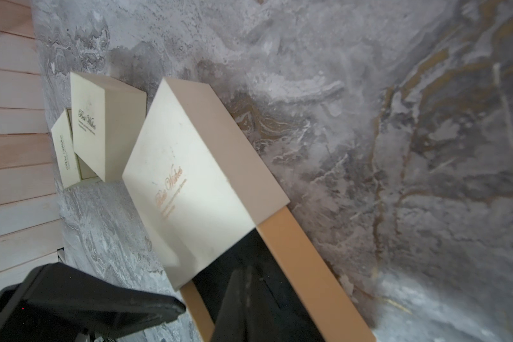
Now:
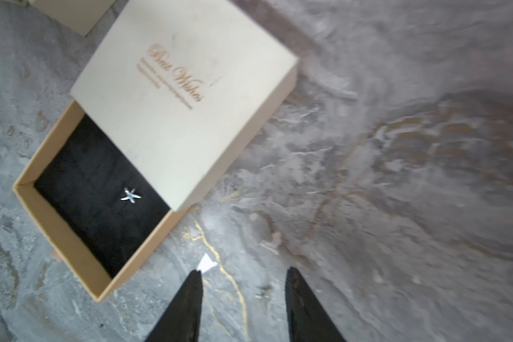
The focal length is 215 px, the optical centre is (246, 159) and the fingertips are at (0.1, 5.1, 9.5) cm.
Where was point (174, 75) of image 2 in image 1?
[168, 188]
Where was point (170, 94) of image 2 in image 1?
[178, 196]
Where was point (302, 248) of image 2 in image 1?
[381, 287]
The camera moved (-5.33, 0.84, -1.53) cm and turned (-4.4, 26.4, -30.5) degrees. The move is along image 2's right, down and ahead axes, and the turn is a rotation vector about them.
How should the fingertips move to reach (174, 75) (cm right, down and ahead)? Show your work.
Match in image 1: (168, 188)
Lens distortion: small
Without the rotation = (168, 188) rotated by (4.4, -26.4, 30.5) degrees = (25, 87)
Disparity in x = 25 - 174 = -149 px
Pixels from centre = 25 - 246 = -221 px
Depth = (focal length · move right - pixels from centre · move ahead) / disparity = (215 · (-5.33) - (-221) · (-1.53)) / (-149) = (-1145.95 - 338.13) / (-149) = -1484.08 / (-149) = 10.0 cm
Right of the camera ≈ -3.3 cm
Down from the camera ≈ -3.7 cm
From the fingertips = (right, down, depth) - fingertips = (-3.3, -3.7, 10.0) - (0.1, 5.1, 9.5) = (-3.4, -8.8, 0.5) cm
Between the fingers? no
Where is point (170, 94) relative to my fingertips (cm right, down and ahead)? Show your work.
Match in image 1: (178, 196)
Lens distortion: small
Without the rotation = (178, 196) rotated by (4.4, -26.4, 30.5) degrees = (35, 105)
Disparity in x = 35 - 170 = -135 px
Pixels from centre = 35 - 246 = -211 px
Depth = (focal length · move right - pixels from centre · move ahead) / disparity = (215 · (-5.33) - (-211) · (-1.53)) / (-135) = (-1145.95 - 322.83) / (-135) = -1468.78 / (-135) = 10.9 cm
Right of the camera ≈ -3.8 cm
Down from the camera ≈ -3.1 cm
From the fingertips = (right, down, depth) - fingertips = (-3.8, -3.1, 10.9) - (0.1, 5.1, 9.5) = (-3.9, -8.2, 1.4) cm
Between the fingers? no
